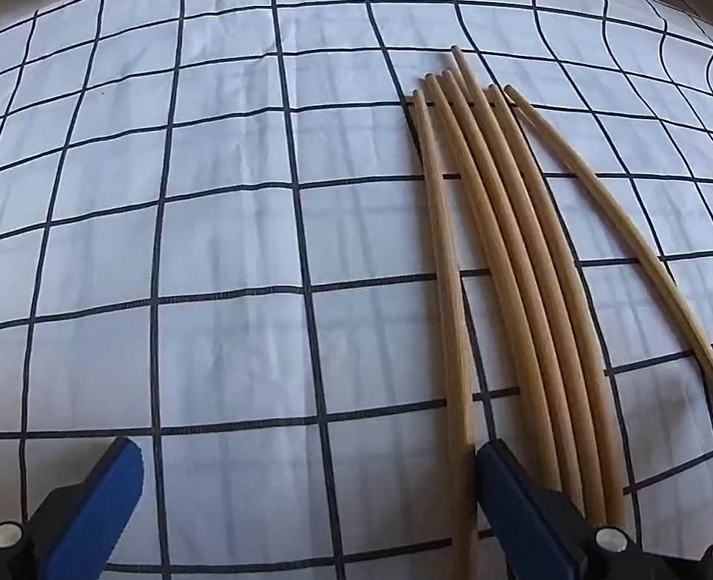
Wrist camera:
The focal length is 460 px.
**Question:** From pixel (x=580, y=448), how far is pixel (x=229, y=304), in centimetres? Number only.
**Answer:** 11.2

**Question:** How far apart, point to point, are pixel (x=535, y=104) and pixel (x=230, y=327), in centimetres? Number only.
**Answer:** 16.0

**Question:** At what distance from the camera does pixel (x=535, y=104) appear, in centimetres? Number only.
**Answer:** 18.1

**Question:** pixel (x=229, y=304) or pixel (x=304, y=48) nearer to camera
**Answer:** pixel (x=229, y=304)

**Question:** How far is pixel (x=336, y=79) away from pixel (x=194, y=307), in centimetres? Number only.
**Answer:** 11.3

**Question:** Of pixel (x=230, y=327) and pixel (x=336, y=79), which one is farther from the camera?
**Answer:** pixel (x=336, y=79)

